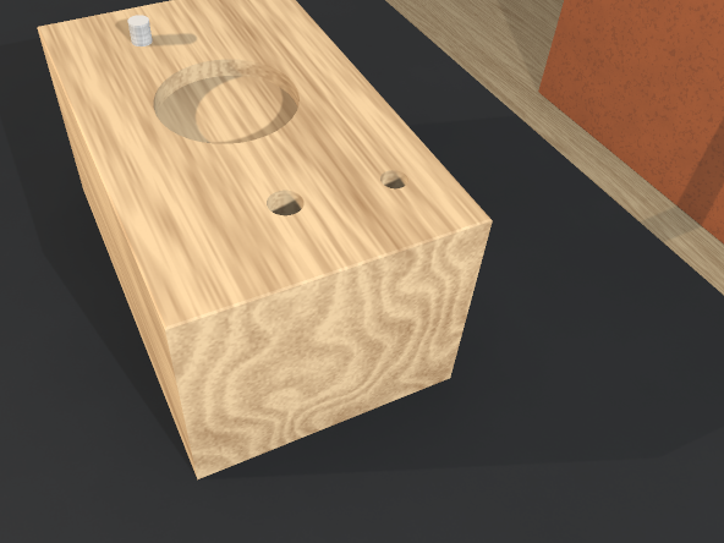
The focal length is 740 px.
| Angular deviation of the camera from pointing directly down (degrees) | 43 |
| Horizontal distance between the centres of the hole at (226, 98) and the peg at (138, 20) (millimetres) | 45 |
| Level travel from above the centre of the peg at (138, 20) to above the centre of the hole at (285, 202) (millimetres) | 94 |
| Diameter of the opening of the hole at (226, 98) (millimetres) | 45 |
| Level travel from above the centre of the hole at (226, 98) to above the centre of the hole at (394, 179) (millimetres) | 61 |
